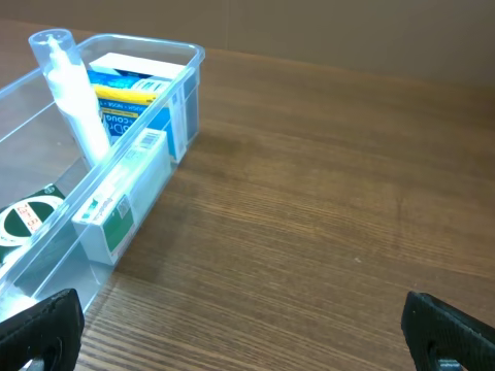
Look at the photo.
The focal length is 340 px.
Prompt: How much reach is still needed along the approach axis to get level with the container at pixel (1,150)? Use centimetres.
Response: 21.2 centimetres

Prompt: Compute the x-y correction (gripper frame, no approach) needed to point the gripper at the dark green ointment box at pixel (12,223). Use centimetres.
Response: Left by 18.8 centimetres; down by 6.5 centimetres

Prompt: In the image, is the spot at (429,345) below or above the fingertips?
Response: Below

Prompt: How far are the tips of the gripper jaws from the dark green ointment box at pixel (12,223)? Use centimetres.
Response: 25.0 centimetres

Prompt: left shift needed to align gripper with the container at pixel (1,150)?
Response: Yes

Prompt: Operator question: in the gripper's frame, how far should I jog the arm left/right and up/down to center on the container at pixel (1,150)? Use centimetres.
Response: Left by 22.8 centimetres; down by 2.6 centimetres

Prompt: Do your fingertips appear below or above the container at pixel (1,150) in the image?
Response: Below

